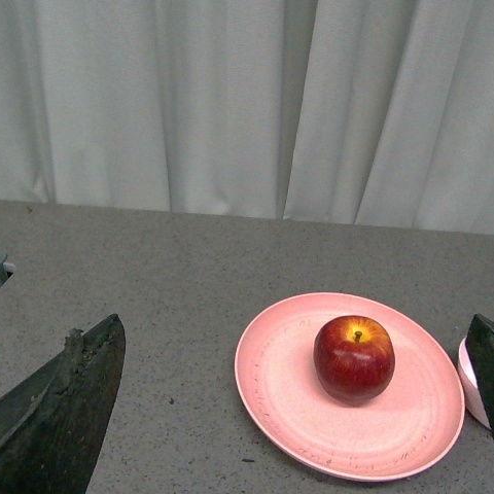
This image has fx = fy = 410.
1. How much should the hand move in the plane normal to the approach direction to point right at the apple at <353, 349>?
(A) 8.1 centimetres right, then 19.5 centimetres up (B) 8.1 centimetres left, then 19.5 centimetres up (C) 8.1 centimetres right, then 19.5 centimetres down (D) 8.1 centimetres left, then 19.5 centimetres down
(C)
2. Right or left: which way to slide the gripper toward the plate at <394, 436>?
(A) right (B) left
(A)
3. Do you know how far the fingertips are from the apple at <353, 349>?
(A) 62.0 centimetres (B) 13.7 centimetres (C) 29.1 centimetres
(C)
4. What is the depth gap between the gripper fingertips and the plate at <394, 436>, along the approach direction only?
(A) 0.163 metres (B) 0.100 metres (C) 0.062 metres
(A)
